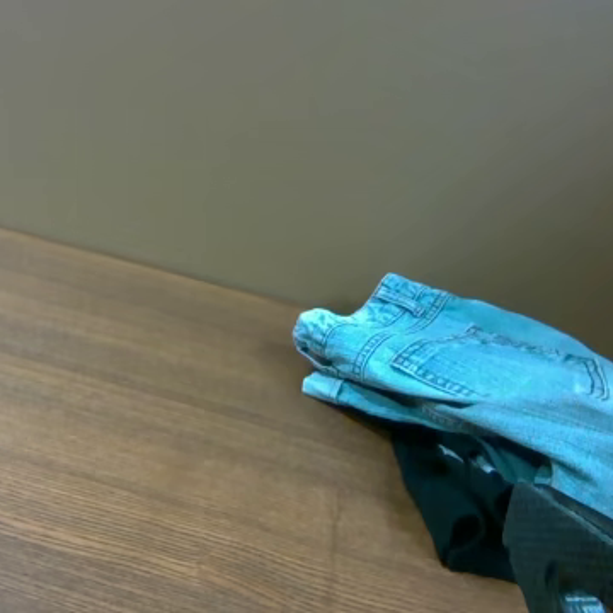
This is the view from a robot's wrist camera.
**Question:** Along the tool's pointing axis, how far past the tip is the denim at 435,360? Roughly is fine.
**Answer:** ~29 centimeters.

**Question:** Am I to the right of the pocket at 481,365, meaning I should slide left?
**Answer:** No.

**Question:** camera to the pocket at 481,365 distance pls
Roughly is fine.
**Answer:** ~40 centimeters.

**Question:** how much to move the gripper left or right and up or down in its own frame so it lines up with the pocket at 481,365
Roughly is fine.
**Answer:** Right: 16 centimeters and down: 14 centimeters.

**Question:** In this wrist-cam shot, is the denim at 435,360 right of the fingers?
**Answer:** Yes.

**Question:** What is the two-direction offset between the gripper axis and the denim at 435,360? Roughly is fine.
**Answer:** Right: 13 centimeters and down: 14 centimeters.

